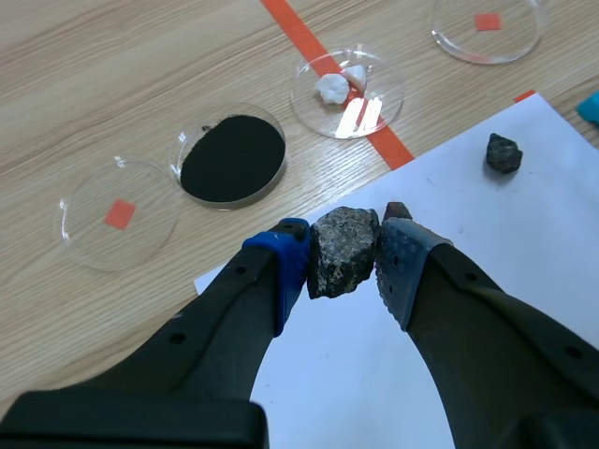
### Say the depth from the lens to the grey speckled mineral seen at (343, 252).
128 mm

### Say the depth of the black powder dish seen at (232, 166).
278 mm

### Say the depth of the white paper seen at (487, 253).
243 mm

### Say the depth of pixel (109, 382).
66 mm

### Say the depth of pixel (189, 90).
314 mm

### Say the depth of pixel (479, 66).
302 mm

